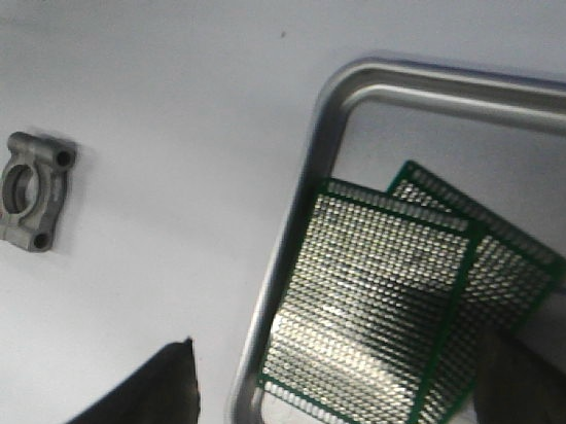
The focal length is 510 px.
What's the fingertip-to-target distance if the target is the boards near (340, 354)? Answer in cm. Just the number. 6.2
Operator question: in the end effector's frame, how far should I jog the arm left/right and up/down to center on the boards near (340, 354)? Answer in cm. 0.1 right and 3.0 down
